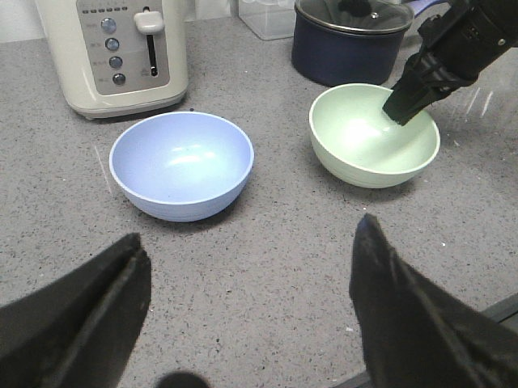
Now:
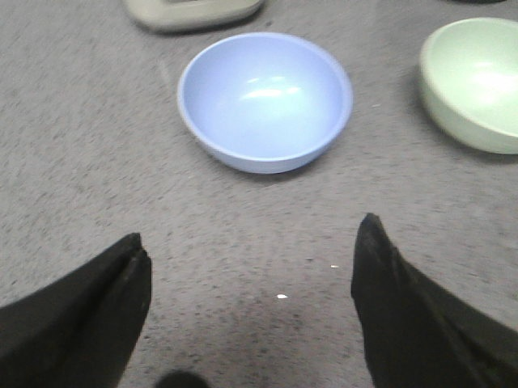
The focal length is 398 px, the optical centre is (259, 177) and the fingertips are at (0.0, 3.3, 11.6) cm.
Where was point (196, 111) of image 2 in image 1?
[125, 174]
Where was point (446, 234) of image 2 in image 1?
[341, 257]
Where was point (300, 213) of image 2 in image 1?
[220, 254]
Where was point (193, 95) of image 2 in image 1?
[123, 161]
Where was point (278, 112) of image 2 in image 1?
[199, 174]
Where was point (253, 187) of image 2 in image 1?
[178, 236]
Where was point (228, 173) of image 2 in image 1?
[155, 228]
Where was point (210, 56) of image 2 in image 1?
[138, 131]
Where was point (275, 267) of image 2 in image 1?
[198, 302]
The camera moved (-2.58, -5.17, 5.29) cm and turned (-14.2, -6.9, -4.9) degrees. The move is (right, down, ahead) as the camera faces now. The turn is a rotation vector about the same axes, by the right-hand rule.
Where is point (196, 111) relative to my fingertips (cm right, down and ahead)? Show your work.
Match in image 1: (125, 174)
Lens distortion: small
With the camera's turn undone = (125, 174) rotated by (14.2, 6.9, 4.9) degrees = (178, 65)
Shift in y = 65 - 111 = -46 px
Pixels from centre = 65 - 177 = -112 px
Depth = (focal length × move down - pixels from centre × move ahead) / shift = (398 × (-5.17) - (-112) × 5.29) / (-46) = (-2057.66 - (-592.48)) / (-46) = -1465.18 / (-46) = 31.9 cm
Right of the camera = (x - centre x) × depth / focal length = (196 - 259) × 31.9 / 398 = -5.0 cm
Down from the camera = (y - centre y) × depth / focal length = (111 - 177) × 31.9 / 398 = -5.3 cm
From the fingertips = (right, down, depth) - fingertips = (-5.0, -5.3, 31.9) - (0.0, 3.3, 11.6) = (-5.0, -8.6, 20.3) cm
Would closing now pinch that exact spot? no
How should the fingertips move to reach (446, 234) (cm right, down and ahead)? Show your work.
Match in image 1: (341, 257)
Lens distortion: small
With the camera's turn undone = (341, 257) rotated by (14.2, 6.9, 4.9) degrees = (387, 167)
Shift in y = 167 - 234 = -67 px
Pixels from centre = 167 - 177 = -10 px
Depth = (focal length × move down - pixels from centre × move ahead) / shift = (398 × (-5.17) - (-10) × 5.29) / (-67) = (-2057.66 - (-52.9)) / (-67) = -2004.76 / (-67) = 29.9 cm
Right of the camera ≈ 13.9 cm
Down from the camera ≈ 4.2 cm
From the fingertips = (right, down, depth) - fingertips = (13.9, 4.2, 29.9) - (0.0, 3.3, 11.6) = (13.9, 0.9, 18.3) cm
Would closing now pinch that exact spot? no
